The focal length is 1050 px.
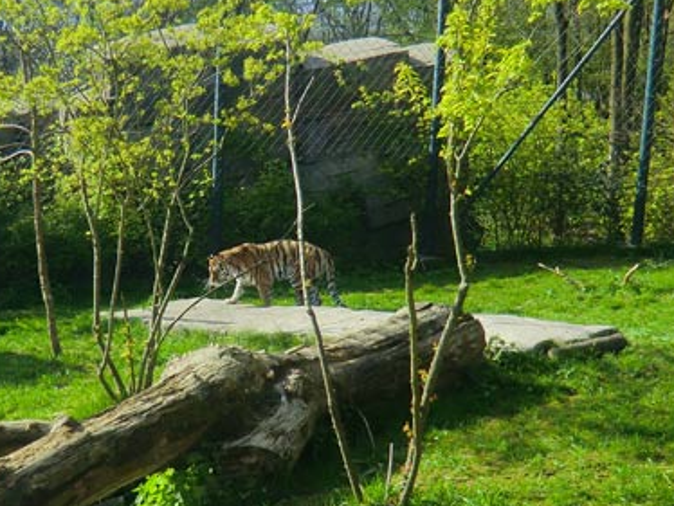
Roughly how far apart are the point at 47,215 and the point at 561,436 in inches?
253

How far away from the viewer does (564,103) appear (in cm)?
1302

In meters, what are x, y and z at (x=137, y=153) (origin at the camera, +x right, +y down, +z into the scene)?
(-1.25, -0.62, 6.50)

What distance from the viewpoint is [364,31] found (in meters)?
24.5

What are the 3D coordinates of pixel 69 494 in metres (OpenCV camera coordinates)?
(-1.10, 0.99, 4.20)

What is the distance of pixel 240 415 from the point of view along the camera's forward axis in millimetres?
4776

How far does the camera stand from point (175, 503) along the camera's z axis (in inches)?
173

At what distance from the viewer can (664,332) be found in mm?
6727

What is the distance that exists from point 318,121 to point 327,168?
1.66 ft

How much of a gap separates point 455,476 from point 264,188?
21.3 feet

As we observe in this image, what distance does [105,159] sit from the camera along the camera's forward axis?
21.2 feet

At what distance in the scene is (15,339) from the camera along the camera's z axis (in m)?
8.39

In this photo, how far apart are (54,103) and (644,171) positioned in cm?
585

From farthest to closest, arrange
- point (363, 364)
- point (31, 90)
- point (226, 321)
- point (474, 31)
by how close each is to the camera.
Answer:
point (226, 321)
point (31, 90)
point (363, 364)
point (474, 31)

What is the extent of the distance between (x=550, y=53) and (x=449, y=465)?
15214mm

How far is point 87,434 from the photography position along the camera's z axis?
14.2 feet

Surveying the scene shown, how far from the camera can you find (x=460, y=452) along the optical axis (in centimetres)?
495

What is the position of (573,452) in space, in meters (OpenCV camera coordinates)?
(1.06, 0.90, 4.82)

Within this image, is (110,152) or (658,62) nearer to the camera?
(110,152)

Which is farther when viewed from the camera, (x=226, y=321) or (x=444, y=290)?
(x=444, y=290)

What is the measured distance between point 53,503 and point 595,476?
226 centimetres

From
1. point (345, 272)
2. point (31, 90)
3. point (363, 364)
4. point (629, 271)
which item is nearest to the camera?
point (363, 364)

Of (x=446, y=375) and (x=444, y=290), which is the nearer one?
(x=446, y=375)
